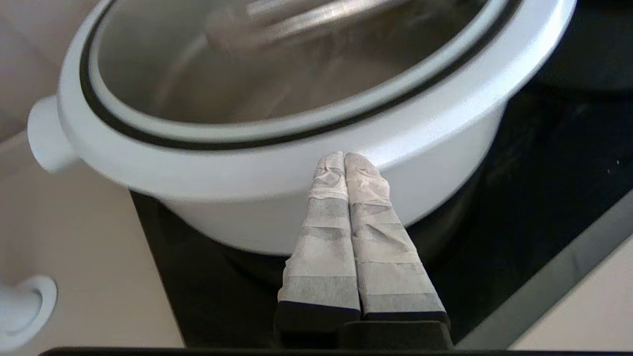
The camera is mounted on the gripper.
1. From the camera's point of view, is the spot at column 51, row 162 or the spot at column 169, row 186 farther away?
Checking the spot at column 169, row 186 against the spot at column 51, row 162, the farther from the camera turns out to be the spot at column 51, row 162.
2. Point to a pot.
column 445, row 163
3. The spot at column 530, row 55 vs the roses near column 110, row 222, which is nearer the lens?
I don't see the roses anywhere in the frame.
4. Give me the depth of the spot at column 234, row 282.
From the viewpoint of this photo, the spot at column 234, row 282 is 23.3cm away.
